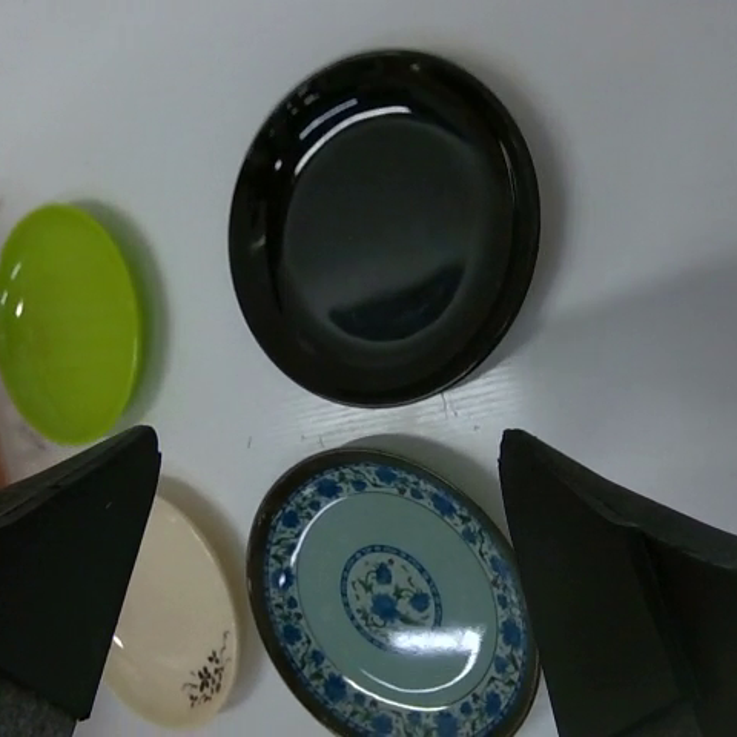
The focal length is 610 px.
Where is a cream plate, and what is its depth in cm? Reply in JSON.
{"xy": [169, 630], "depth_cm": 36.8}
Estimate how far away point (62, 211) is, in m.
0.365
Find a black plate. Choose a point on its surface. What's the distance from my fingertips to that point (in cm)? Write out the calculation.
Where the fingertips would meet: pixel (325, 441), depth ≈ 14.9 cm
Black plate: pixel (383, 223), depth ≈ 26.6 cm
Forward = object depth − fingertip depth = 26.6 − 14.9 = 11.7 cm
Right of the fingertips ≈ 2.1 cm
Down from the fingertips ≈ -8.1 cm
Straight-line distance = √(forward² + right² + down²) = √(11.7² + 2.1² + (-8.1)²) = 14.4 cm
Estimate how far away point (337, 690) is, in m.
0.300
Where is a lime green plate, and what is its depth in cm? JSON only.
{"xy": [65, 323], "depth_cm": 39.0}
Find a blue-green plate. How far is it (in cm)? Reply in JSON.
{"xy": [390, 601], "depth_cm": 28.4}
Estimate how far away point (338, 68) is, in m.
0.256
